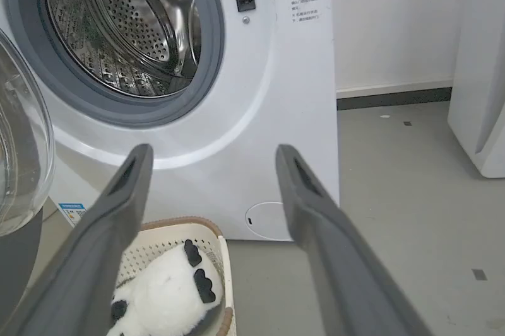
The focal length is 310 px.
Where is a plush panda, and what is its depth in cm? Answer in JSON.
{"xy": [166, 303], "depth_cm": 47.6}
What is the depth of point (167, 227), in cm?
56.5
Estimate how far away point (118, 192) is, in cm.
8.8
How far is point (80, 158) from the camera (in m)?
0.597
